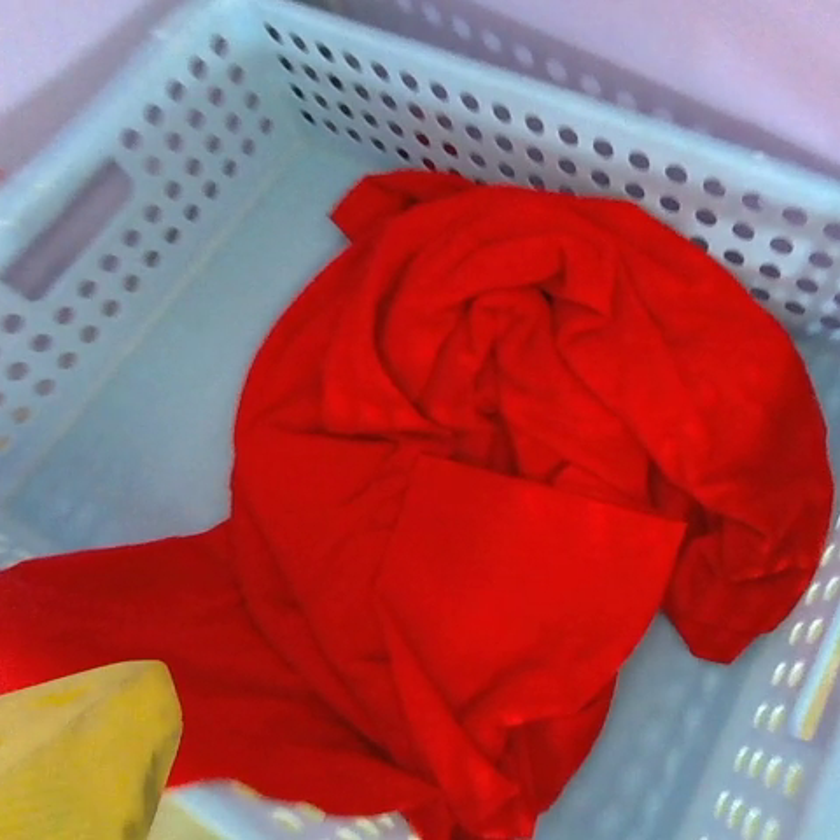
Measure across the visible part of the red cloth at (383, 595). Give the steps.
Real span ≈ 24.1 cm
Edge pixels: (208, 778), (707, 258)
Span in pixels = √((707 − 208)² + (778 − 258)²) = 721 px
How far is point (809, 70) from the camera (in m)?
0.204
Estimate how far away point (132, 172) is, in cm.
28.4
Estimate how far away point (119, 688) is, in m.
0.082
